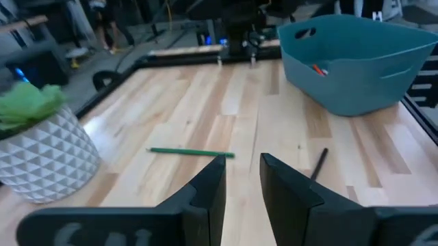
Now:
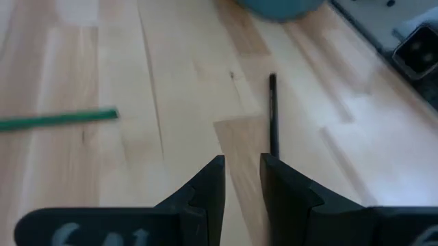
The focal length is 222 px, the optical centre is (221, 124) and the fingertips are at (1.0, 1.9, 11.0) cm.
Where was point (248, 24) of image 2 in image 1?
[323, 118]
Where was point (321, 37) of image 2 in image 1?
[381, 129]
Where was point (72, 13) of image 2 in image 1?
[227, 109]
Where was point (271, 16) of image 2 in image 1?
[340, 114]
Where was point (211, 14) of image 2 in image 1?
[299, 111]
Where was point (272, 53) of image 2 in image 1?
[333, 137]
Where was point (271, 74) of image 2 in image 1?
[325, 148]
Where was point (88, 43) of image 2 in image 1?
[230, 124]
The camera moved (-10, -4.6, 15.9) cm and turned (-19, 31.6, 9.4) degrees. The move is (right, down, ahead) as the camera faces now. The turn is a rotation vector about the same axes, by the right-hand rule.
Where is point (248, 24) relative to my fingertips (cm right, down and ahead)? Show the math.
In image 1: (323, 118)
Lens distortion: small
Corrected for the turn = (323, 118) rotated by (19, -31.6, -9.4) degrees = (187, 36)
Disparity in x = 187 - 248 = -61 px
Pixels from centre = 187 - 221 = -34 px
Depth = (focal length * move right - pixels from centre * move ahead) / disparity = (222 * (-10) - (-34) * 15.9) / (-61) = (-2220 - (-540.6)) / (-61) = -1679.4 / (-61) = 27.5 cm
Right of the camera = (x - centre x) * depth / focal length = (248 - 221) * 27.5 / 222 = 3.3 cm
Down from the camera = (y - centre y) * depth / focal length = (24 - 124) * 27.5 / 222 = -12.4 cm
Offset = (right, down, depth) - fingertips = (3.3, -12.4, 27.5) - (1.0, 1.9, 11.0) = (2.3, -14.3, 16.5) cm
Would the fingertips close on that exact spot? no
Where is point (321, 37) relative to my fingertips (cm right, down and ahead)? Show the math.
In image 1: (381, 129)
Lens distortion: small
Corrected for the turn = (381, 129) rotated by (19, -31.6, -9.4) degrees = (234, 44)
Disparity in x = 234 - 321 = -87 px
Pixels from centre = 234 - 221 = 13 px
Depth = (focal length * move right - pixels from centre * move ahead) / disparity = (222 * (-10) - 13 * 15.9) / (-87) = (-2220 - 206.7) / (-87) = -2426.7 / (-87) = 27.9 cm
Right of the camera ~ 12.7 cm
Down from the camera ~ -11.1 cm
Offset = (right, down, depth) - fingertips = (12.7, -11.1, 27.9) - (1.0, 1.9, 11.0) = (11.7, -13.0, 16.9) cm
Would the fingertips close on that exact spot? no
